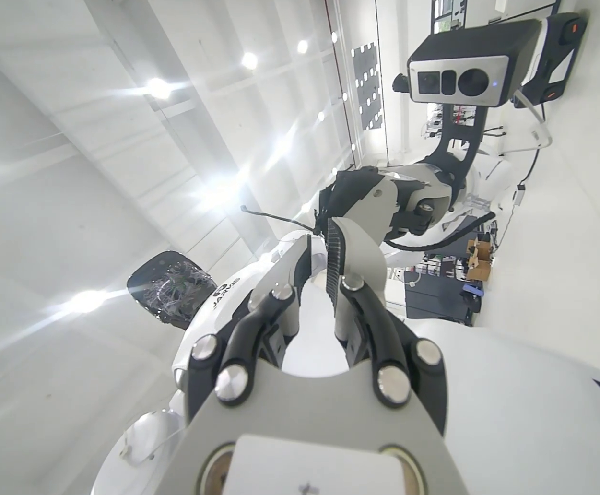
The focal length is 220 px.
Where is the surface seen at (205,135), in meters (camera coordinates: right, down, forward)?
(-2.013, -2.405, 4.561)

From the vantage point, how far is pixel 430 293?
14.837 feet

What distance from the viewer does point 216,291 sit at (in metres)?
0.463

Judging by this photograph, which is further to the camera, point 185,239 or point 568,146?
point 185,239

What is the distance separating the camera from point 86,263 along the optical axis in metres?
4.137

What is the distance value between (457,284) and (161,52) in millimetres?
7096

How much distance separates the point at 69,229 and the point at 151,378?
317.8 cm

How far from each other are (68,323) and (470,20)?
22.551ft

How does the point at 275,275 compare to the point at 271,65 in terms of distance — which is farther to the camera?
the point at 271,65

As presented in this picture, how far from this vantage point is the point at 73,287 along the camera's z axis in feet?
13.455

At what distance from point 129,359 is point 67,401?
86.9 cm

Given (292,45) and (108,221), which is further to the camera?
(292,45)

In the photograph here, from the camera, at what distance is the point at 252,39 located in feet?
14.650

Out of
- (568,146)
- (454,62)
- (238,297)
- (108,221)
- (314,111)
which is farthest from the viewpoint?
(314,111)

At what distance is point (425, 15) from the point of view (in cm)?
433.4

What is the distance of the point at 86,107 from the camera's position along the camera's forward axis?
3.451m

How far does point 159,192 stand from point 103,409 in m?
4.049

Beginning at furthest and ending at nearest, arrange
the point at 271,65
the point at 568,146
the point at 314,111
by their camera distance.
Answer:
1. the point at 314,111
2. the point at 271,65
3. the point at 568,146

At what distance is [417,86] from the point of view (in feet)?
0.479

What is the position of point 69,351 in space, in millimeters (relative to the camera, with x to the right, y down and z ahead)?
(-3665, 1633, 3859)

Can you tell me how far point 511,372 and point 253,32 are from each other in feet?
21.499

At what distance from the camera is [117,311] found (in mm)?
4214

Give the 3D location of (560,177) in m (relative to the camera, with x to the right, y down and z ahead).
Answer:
(2.291, -0.616, 1.655)
